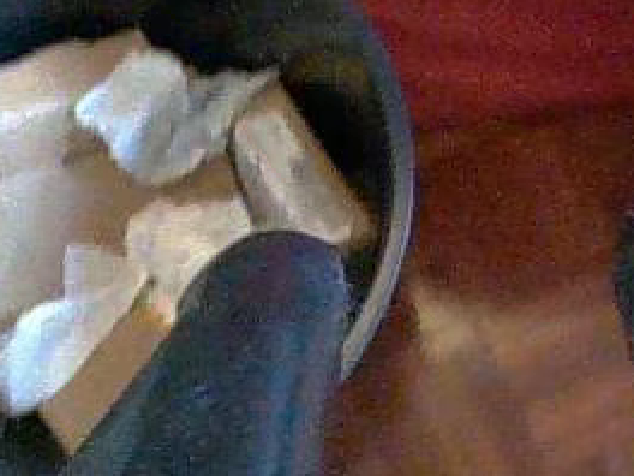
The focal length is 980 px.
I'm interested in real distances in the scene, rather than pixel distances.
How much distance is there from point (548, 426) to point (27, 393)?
13.74 inches

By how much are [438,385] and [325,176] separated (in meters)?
0.210

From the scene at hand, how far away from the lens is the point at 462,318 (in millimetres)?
710

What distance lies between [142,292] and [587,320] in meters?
0.320

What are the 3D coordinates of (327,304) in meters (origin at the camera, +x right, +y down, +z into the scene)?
(0.001, 0.006, 0.086)

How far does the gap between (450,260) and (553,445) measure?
0.154 meters

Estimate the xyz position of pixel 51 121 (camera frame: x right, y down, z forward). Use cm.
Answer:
(-14.5, -6.6, 56.9)

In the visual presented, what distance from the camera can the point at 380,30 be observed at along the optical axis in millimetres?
630

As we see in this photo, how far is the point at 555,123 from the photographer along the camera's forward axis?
74.9cm

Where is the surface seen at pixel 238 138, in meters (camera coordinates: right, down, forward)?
(-0.045, -0.060, 0.594)

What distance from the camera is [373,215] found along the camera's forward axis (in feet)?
1.764

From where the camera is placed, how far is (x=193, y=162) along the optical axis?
595mm

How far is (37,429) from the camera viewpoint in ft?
1.791

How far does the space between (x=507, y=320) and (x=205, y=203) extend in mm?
248

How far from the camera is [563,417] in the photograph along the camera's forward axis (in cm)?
68.5

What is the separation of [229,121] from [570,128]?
29.2 centimetres

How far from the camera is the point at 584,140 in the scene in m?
0.742

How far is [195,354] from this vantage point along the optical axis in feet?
0.242
